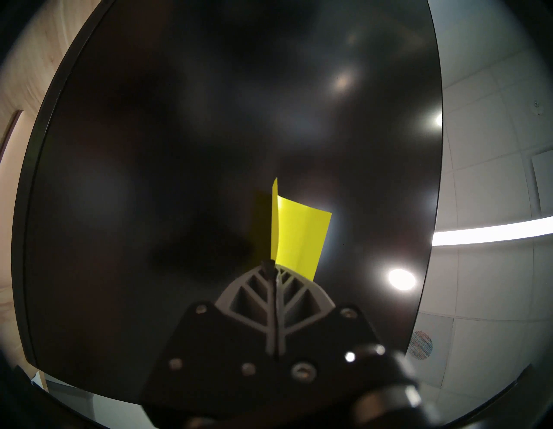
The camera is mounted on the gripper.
Q1. Find the difference in distance from the camera, the spot at (x=436, y=81) versus the spot at (x=159, y=118). Report lengths in m. Just the number.
A1. 0.091

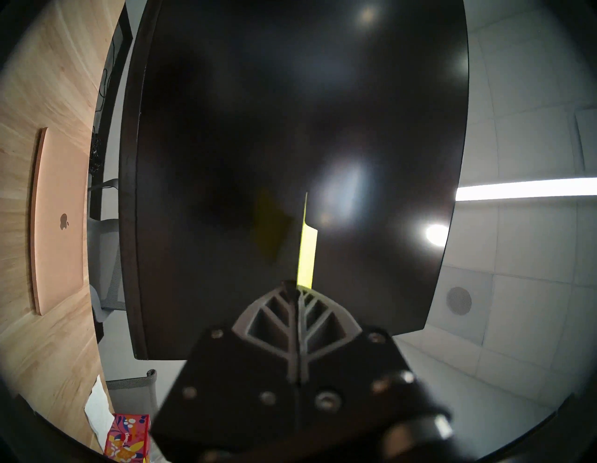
Q2. Find the difference in distance from the camera, the spot at (x=426, y=249) versus the spot at (x=143, y=269). Report lengths in m. Just the number.
A2. 0.091

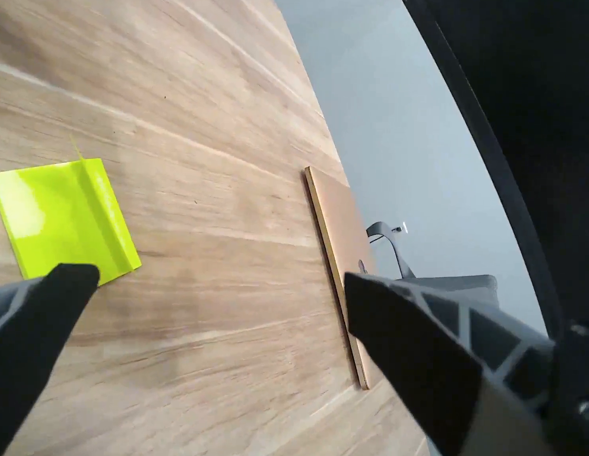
Q3. Find the difference in distance from the camera, the spot at (x=365, y=190) versus the spot at (x=225, y=335). Report lengths in m. Just the number.
A3. 2.316

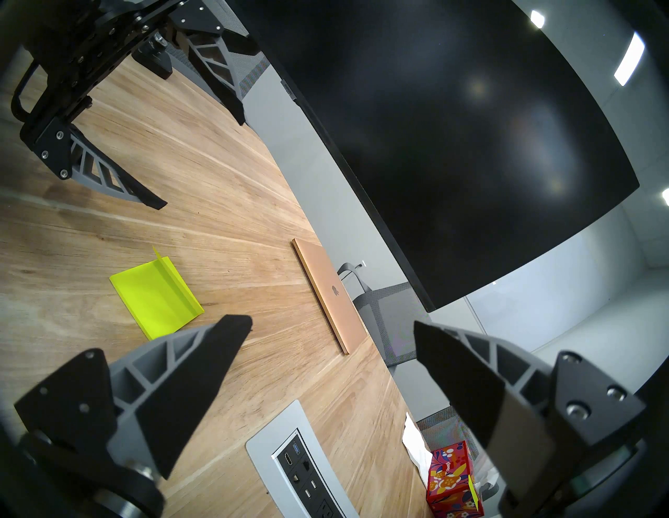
Q4. Find the difference in distance from the camera, the spot at (x=419, y=30) versus the spot at (x=190, y=486). Report lengths in m. Just the number.
A4. 0.142

